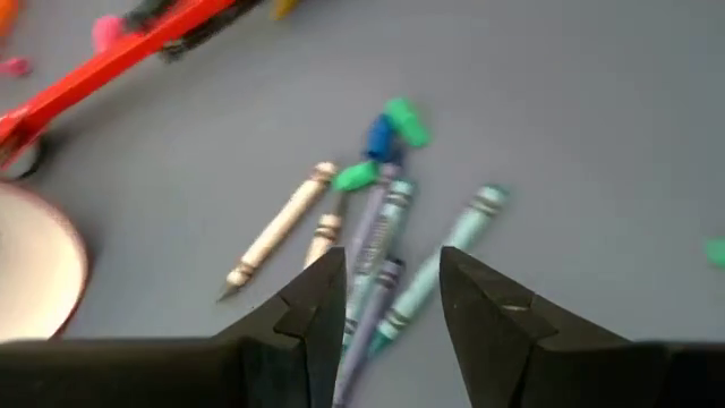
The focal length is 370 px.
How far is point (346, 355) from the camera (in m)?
0.159
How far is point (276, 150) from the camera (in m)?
0.199
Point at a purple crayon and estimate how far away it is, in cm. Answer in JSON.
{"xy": [393, 266], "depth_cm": 16.1}
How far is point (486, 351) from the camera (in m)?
0.076
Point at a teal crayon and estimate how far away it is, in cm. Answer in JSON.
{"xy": [487, 204], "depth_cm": 15.7}
